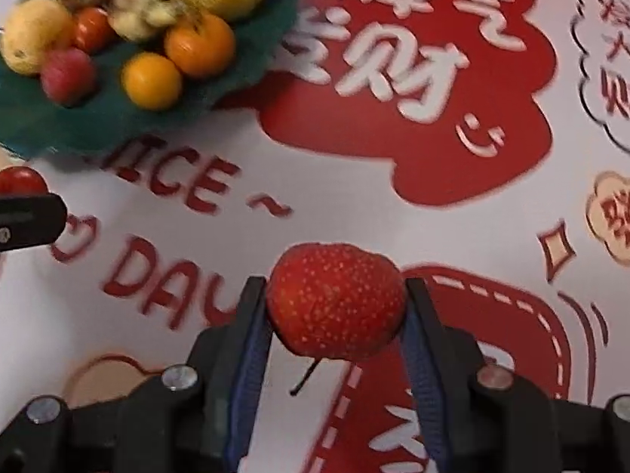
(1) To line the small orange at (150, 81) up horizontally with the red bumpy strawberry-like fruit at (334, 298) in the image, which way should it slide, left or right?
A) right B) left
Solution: A) right
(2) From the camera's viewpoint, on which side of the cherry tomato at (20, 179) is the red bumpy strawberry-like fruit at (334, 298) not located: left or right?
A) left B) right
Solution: A) left
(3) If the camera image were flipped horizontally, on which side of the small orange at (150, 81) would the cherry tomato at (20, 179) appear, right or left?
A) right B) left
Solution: A) right
